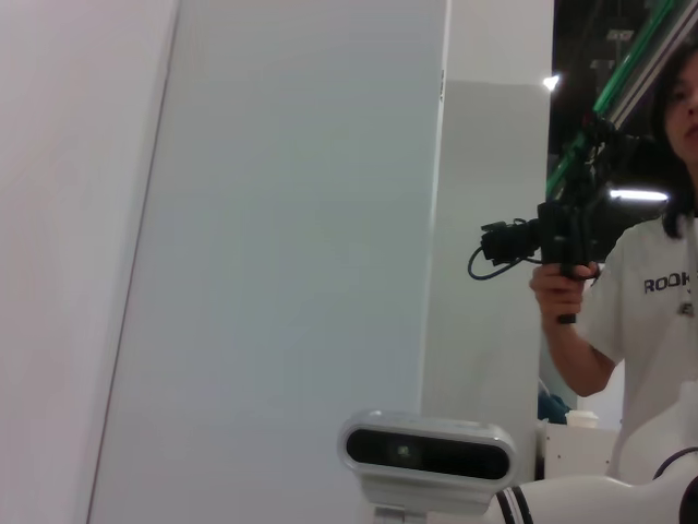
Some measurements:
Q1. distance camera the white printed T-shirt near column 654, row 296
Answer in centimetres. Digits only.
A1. 109.7

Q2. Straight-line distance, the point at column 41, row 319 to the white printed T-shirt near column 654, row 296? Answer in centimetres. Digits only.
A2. 91.6

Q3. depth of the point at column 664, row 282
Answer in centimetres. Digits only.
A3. 109.1

